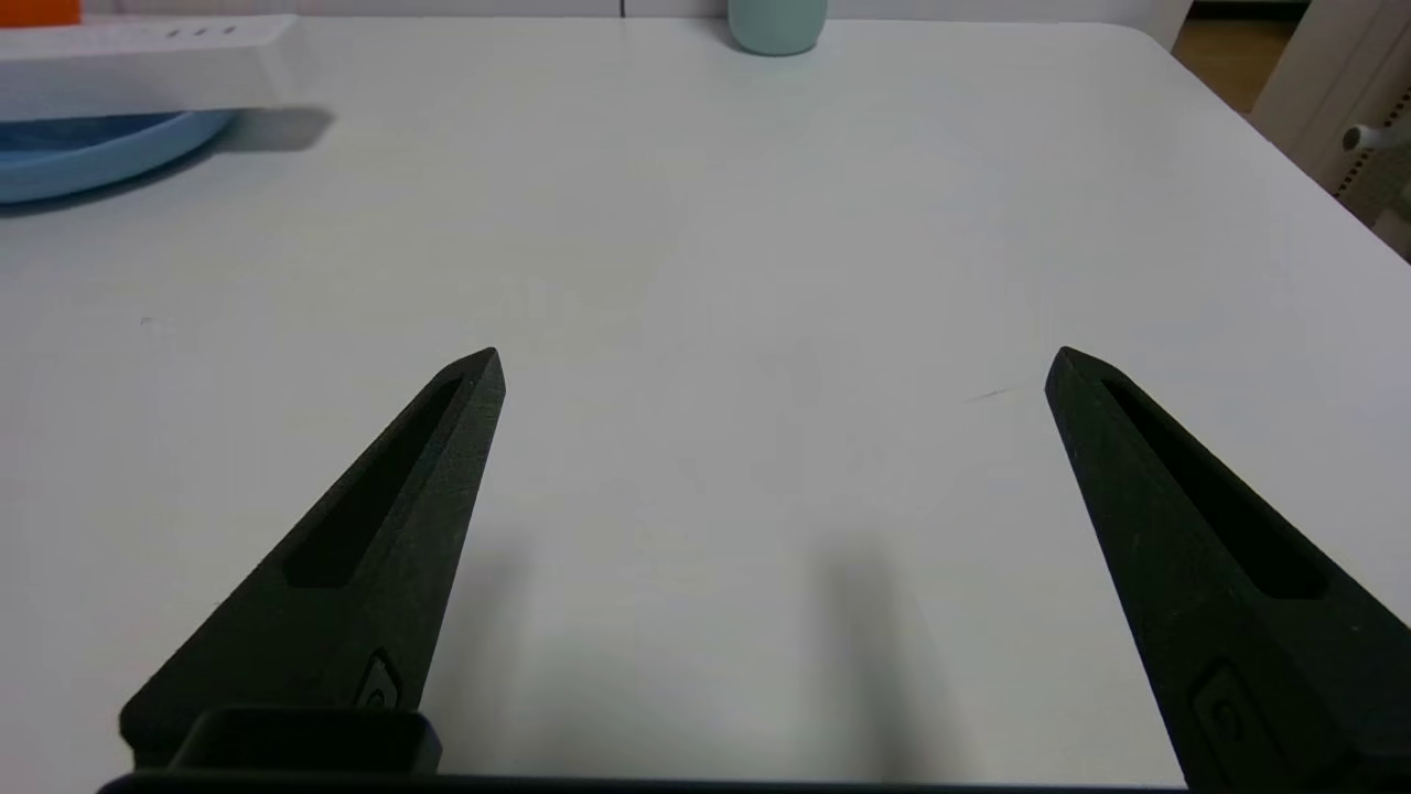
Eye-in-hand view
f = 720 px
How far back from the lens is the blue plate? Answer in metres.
I'd estimate 0.332m.
